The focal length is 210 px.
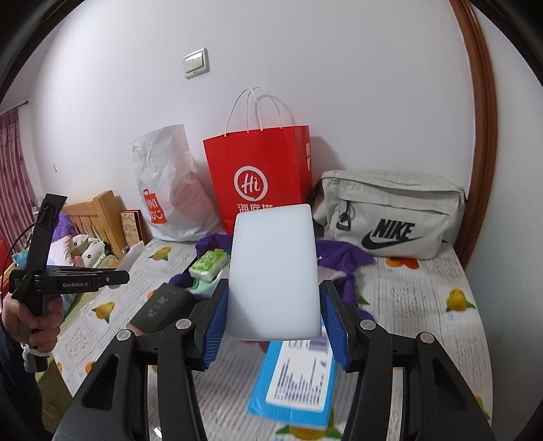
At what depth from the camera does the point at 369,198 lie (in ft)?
1.29

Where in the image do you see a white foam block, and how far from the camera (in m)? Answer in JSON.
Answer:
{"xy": [274, 271], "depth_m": 0.116}

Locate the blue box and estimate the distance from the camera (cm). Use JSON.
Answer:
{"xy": [295, 383], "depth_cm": 18.6}

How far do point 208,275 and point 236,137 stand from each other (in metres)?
0.30

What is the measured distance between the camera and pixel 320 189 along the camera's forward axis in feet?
1.65

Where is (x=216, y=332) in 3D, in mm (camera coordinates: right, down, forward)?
(-26, 45, 82)

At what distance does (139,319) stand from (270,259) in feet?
0.98

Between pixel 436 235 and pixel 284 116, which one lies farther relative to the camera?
pixel 284 116

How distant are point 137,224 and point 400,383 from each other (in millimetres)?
1069

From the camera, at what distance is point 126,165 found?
0.72 meters

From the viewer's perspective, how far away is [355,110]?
42.1 centimetres

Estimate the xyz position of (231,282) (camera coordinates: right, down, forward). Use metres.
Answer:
(-0.026, 0.030, 0.117)

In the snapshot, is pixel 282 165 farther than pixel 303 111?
No

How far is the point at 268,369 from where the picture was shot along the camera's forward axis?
0.21 m

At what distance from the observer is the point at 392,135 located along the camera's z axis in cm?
42.2

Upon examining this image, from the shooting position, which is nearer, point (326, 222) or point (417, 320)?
point (417, 320)

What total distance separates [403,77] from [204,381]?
73.2cm

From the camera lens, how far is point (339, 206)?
436 mm

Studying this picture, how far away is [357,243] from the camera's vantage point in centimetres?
42.9
